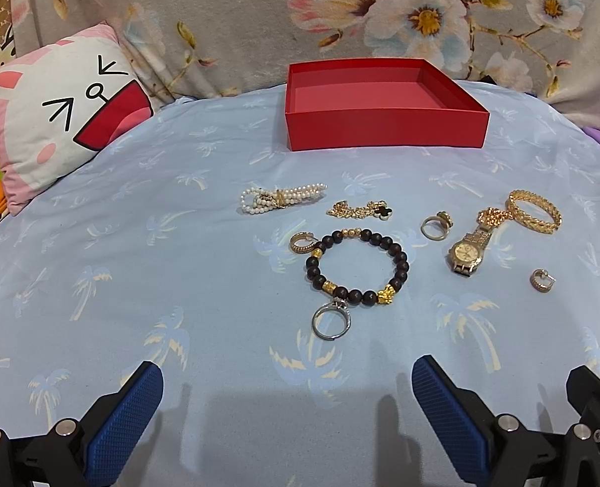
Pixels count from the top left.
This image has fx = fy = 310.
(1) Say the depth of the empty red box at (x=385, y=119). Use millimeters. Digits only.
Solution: 308
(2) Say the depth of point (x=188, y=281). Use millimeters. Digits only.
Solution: 192
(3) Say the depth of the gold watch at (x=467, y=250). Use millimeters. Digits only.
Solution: 179
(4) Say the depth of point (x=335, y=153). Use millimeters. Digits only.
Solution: 325
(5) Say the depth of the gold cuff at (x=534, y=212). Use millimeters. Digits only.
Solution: 221
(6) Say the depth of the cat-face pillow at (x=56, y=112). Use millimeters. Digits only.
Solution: 375
